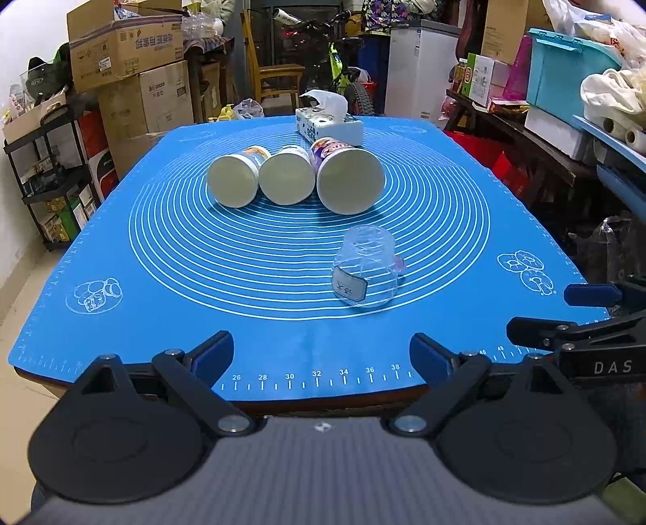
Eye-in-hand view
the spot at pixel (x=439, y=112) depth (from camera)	57.1 in
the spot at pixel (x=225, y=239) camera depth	12.6 in
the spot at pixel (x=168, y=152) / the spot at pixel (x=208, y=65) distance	50.6 in
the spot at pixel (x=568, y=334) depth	4.5 in
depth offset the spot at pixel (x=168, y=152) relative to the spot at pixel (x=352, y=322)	11.6 in
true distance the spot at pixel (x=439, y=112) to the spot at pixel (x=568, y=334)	66.3 in
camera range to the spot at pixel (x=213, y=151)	20.5 in
